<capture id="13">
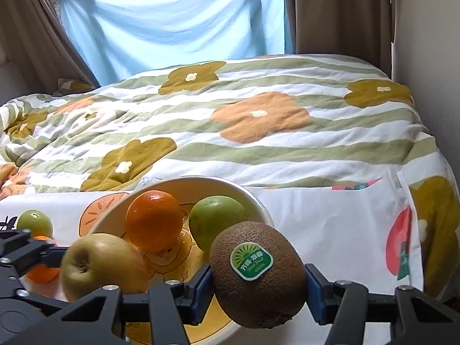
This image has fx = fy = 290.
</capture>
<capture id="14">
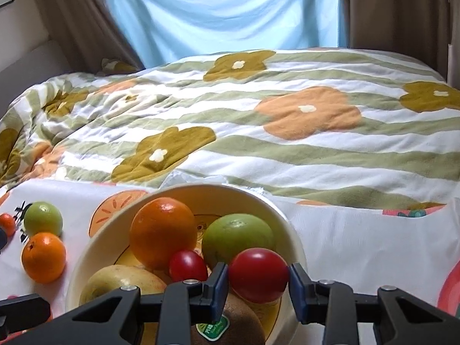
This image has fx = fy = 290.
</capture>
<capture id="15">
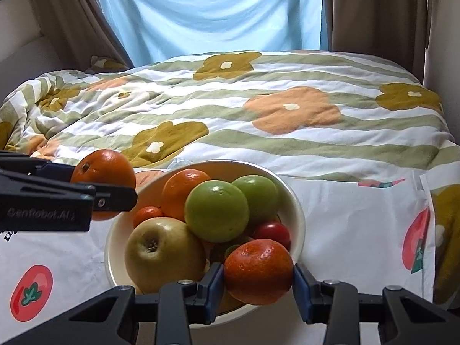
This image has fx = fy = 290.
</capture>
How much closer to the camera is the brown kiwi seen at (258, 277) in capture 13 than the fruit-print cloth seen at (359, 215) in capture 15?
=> 18.0 cm
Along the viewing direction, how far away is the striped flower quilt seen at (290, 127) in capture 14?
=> 69.0 cm
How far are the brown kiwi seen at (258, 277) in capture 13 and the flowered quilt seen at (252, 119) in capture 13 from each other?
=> 72.3 cm
